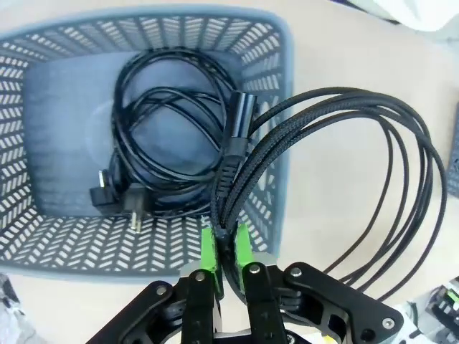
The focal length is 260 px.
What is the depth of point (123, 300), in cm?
36.0
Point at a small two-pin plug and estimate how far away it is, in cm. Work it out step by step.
Pixel: (136, 198)
Endpoints: (122, 207), (148, 207)
Apparent size = 148 - 122 = 26 px
Actual size ≈ 2.7 cm
Depth = focal length · actual size / apparent size = 260 · 2.7 / 26 = 27.0 cm
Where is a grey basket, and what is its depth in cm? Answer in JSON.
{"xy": [61, 246], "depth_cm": 23.7}
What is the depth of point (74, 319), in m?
0.358
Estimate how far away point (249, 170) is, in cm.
13.2
